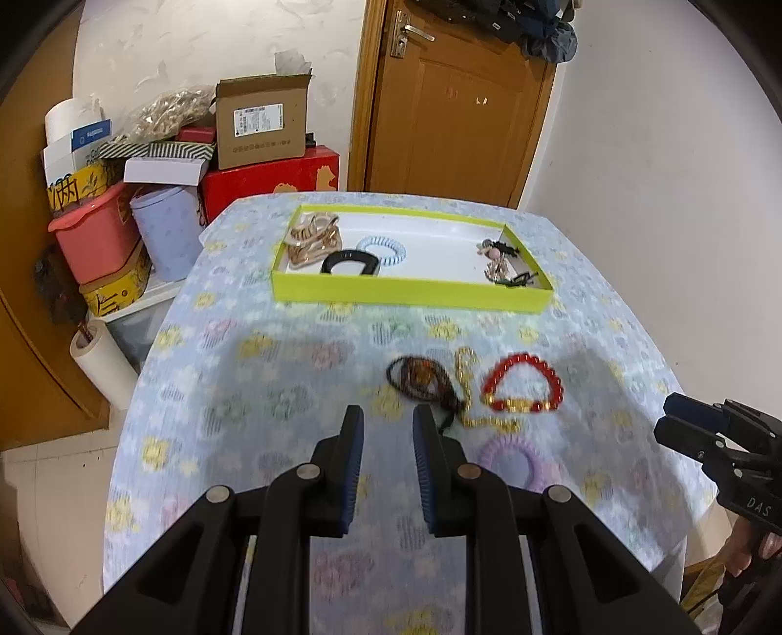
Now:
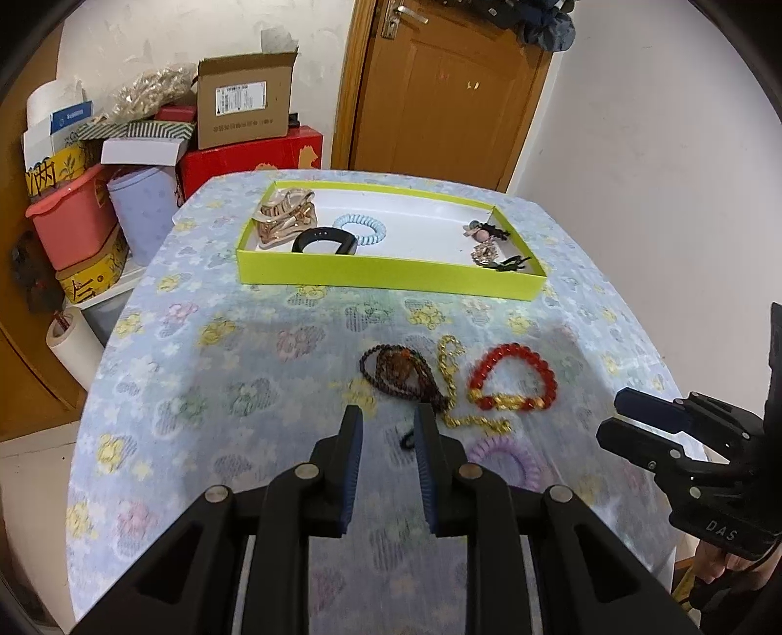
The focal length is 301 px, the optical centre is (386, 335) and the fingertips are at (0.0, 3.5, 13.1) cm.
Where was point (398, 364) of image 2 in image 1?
[420, 373]
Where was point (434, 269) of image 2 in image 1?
[451, 287]
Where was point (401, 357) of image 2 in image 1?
[422, 367]
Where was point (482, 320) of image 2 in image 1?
[494, 333]
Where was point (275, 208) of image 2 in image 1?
[303, 232]
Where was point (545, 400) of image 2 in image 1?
[552, 403]
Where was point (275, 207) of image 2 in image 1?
[303, 231]
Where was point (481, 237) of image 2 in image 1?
[493, 255]
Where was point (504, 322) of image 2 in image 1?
[514, 333]
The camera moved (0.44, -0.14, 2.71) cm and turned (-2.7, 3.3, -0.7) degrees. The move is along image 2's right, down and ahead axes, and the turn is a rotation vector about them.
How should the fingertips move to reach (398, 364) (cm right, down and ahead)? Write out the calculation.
Match in image 1: (420, 373)
Lens distortion: small
With the camera's turn undone = (420, 373) rotated by (2.7, -3.3, 0.7) degrees = (402, 359)
Parallax in y = 359 - 364 = -5 px, too small to triangulate
Depth by eye ≈ 19.6 cm
Right of the camera = (x - centre x) × depth / focal length = (398 - 386) × 19.6 / 301 = 0.8 cm
Down from the camera = (y - centre y) × depth / focal length = (364 - 335) × 19.6 / 301 = 1.9 cm
Offset = (right, down, depth) - fingertips = (0.8, 1.9, 19.6) - (0.0, 3.5, 13.1) = (0.8, -1.6, 6.5) cm
Would the fingertips close on that exact spot? no
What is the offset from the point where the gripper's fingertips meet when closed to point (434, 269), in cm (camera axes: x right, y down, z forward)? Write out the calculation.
Match in image 1: (451, 287)
Lens distortion: small
With the camera's turn undone = (451, 287) rotated by (2.7, -3.3, 0.7) degrees = (434, 274)
Parallax in y = 274 - 269 = 5 px, too small to triangulate
Depth by eye ≈ 23.9 cm
Right of the camera ≈ 3.9 cm
Down from the camera ≈ -5.4 cm
Offset = (right, down, depth) - fingertips = (3.9, -5.4, 23.9) - (0.0, 3.5, 13.1) = (3.9, -8.9, 10.8) cm
Would the fingertips close on that exact spot? no
